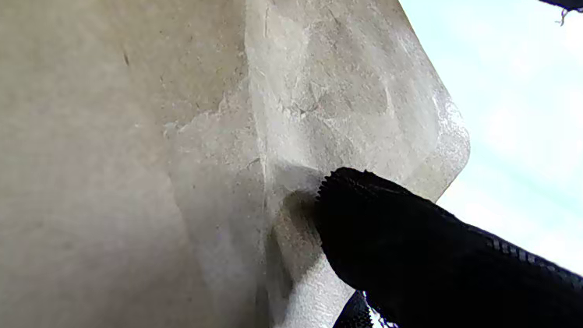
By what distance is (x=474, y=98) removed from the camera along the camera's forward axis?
0.69 metres

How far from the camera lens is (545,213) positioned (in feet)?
2.22

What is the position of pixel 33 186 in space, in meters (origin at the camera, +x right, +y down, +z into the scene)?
(-0.039, 0.003, 0.061)

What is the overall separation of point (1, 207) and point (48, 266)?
1.1cm

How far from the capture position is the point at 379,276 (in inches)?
3.33

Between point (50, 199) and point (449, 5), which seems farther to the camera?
point (449, 5)

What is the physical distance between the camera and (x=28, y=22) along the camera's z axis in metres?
0.07

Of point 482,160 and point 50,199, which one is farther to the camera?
point 482,160

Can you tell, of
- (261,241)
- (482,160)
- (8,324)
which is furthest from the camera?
(482,160)

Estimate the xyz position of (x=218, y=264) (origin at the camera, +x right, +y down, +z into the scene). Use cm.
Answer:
(-1.5, 2.0, 8.3)

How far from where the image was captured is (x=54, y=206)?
0.206 feet

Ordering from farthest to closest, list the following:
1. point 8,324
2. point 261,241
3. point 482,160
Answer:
point 482,160
point 261,241
point 8,324

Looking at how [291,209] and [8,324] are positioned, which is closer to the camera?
[8,324]

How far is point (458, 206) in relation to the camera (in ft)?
2.04

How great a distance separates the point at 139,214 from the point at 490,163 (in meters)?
0.68

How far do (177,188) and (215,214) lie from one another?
0.01 metres

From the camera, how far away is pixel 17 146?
0.200ft

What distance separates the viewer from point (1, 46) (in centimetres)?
6.2

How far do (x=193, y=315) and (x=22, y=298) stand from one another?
30 millimetres

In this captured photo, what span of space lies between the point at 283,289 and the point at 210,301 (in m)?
0.02

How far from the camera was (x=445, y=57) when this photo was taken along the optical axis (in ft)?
2.30

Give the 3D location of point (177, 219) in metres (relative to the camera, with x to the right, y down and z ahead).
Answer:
(-0.022, 0.010, 0.078)
